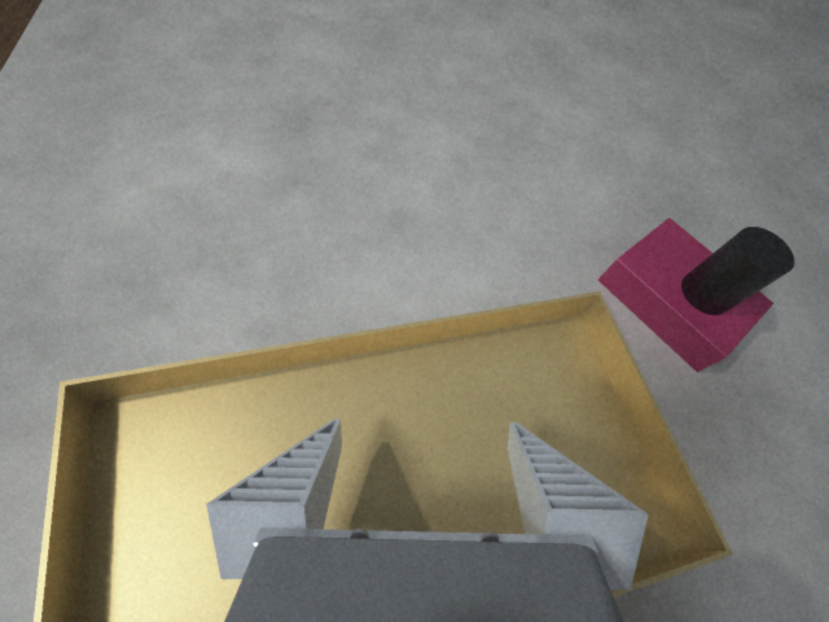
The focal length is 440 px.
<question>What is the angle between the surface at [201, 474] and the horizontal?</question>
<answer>0 deg</answer>
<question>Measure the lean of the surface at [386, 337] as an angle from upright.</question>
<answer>1 deg</answer>
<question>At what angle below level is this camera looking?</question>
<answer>60 deg</answer>
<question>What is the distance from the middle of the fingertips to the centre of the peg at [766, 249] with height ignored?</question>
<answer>7 in</answer>
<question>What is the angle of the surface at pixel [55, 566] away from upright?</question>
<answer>0 deg</answer>
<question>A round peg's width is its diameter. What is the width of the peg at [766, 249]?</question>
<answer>1 in</answer>
